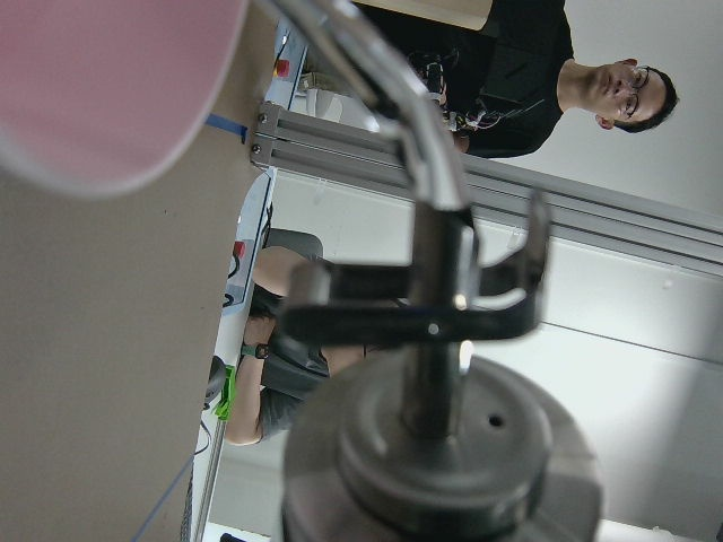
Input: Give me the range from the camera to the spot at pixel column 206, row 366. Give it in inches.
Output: 24.3 in.
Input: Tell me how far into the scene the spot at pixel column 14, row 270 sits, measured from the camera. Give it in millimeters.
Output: 234 mm.
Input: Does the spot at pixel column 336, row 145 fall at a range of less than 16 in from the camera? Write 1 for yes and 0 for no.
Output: 0
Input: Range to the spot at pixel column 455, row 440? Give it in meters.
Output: 0.153 m.
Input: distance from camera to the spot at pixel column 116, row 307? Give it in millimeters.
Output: 346 mm.
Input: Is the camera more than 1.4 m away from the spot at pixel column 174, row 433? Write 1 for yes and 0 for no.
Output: 0
